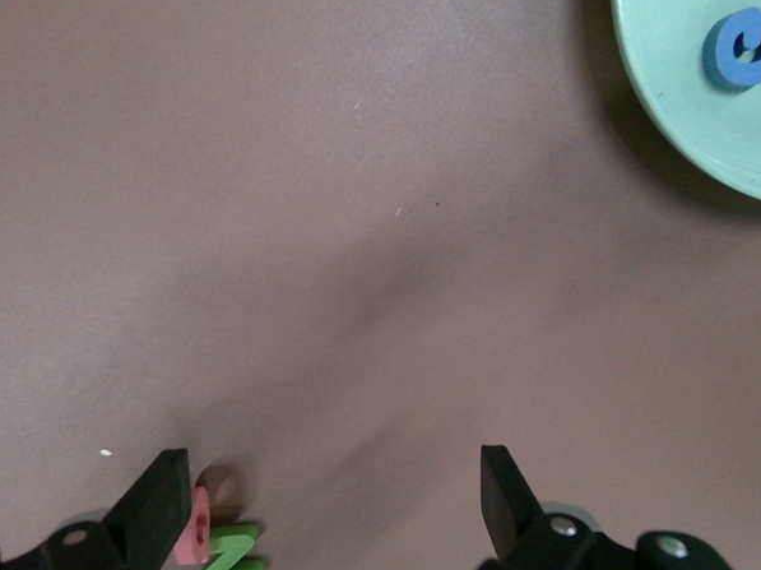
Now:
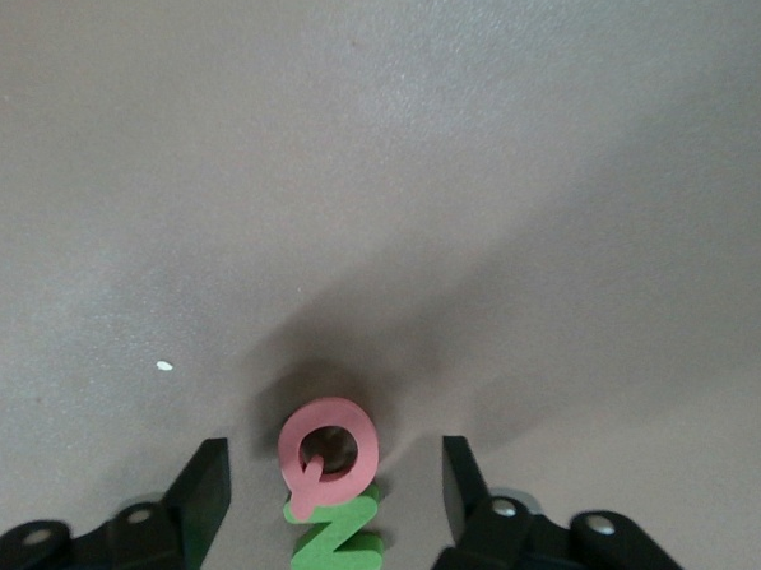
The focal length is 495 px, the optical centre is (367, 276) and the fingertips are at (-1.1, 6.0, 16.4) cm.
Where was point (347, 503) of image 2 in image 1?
[232, 539]
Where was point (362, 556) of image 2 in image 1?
out of view
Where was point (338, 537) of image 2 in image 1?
[228, 562]
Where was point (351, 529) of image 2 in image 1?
[237, 556]
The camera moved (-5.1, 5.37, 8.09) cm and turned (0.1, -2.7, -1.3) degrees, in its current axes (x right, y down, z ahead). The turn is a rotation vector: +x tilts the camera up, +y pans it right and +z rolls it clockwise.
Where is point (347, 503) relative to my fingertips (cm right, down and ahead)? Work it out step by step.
Same point in image 1: (232, 539)
Lens distortion: small
Corrected for the turn = (232, 539) rotated by (-0.1, 2.7, 1.3) degrees = (251, 534)
Disparity in x = 251 - 347 = -96 px
Pixels from centre = 251 - 367 = -116 px
Depth = (focal length * move right - pixels from centre * move ahead) / disparity = (495 * (-5.1) - (-116) * 8.09) / (-96) = (-2524.5 - (-938.44)) / (-96) = -1586.06 / (-96) = 16.5 cm
Right of the camera = (x - centre x) * depth / focal length = (347 - 367) * 16.5 / 495 = -0.7 cm
Down from the camera = (y - centre y) * depth / focal length = (503 - 276) * 16.5 / 495 = 7.6 cm
From the fingertips = (right, down, depth) - fingertips = (-0.7, 7.6, 16.5) - (-1.1, 6.0, 16.4) = (0.4, 1.6, 0.1) cm
Between the fingers? maybe
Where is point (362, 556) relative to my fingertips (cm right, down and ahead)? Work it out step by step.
Same point in image 1: out of view, so can't triangulate
Depth by eye: about 16.7 cm
Right of the camera: about -0.2 cm
Down from the camera: about 9.6 cm
From the fingertips = (right, down, depth) - fingertips = (-0.2, 9.6, 16.7) - (-1.1, 6.0, 16.4) = (0.9, 3.6, 0.3) cm
Between the fingers? no
